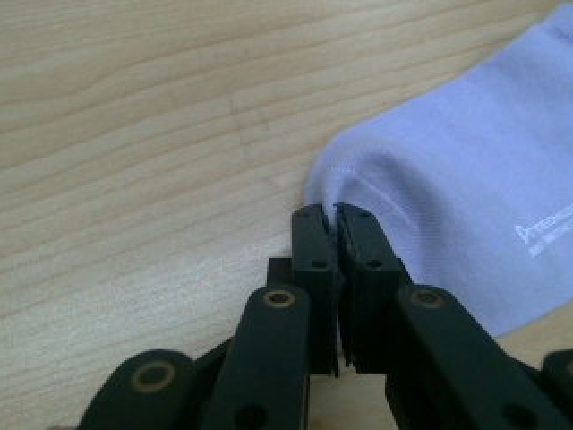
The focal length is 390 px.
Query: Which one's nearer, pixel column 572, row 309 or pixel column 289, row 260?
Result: pixel column 289, row 260
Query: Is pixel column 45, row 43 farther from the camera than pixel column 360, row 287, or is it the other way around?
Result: I'd go with pixel column 45, row 43.
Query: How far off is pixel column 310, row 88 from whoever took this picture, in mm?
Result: About 140 millimetres from the camera.
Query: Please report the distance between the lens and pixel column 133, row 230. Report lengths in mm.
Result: It's 120 millimetres away.
